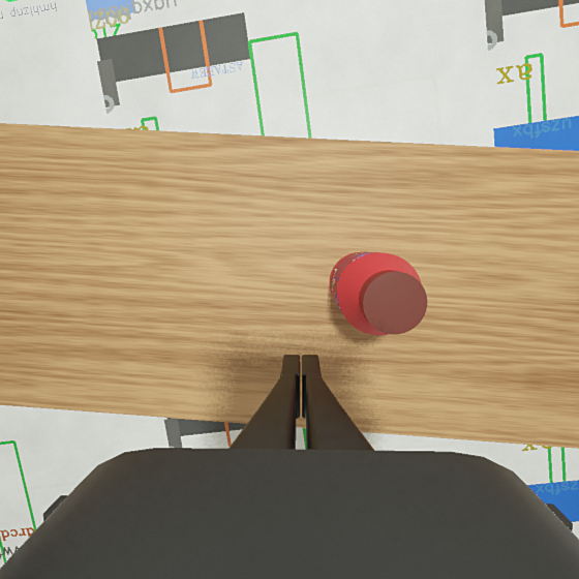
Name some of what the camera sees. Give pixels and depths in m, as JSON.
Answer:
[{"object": "bottle", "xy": [378, 293], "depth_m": 0.162}]

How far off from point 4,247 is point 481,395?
15.40 inches

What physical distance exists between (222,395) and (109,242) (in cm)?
15.0

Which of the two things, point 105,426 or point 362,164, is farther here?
point 105,426

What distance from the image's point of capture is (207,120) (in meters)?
0.254

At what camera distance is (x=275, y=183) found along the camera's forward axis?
25.7 centimetres

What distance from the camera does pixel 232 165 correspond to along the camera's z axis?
10.10 inches

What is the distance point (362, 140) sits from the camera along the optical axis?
0.251 metres

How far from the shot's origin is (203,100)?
0.828 feet

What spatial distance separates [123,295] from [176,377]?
3.06 inches

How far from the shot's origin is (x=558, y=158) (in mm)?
247

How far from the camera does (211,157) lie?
0.841ft

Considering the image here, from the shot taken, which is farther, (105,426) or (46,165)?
(105,426)

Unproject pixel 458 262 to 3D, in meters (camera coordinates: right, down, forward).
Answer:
(0.127, -0.021, 0.258)

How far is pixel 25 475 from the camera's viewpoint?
0.961 feet

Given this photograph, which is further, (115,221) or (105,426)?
(105,426)

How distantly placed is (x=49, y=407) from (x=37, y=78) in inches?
10.10

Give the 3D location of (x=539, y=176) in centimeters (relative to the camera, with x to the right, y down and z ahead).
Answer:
(18.1, -8.2, 24.9)
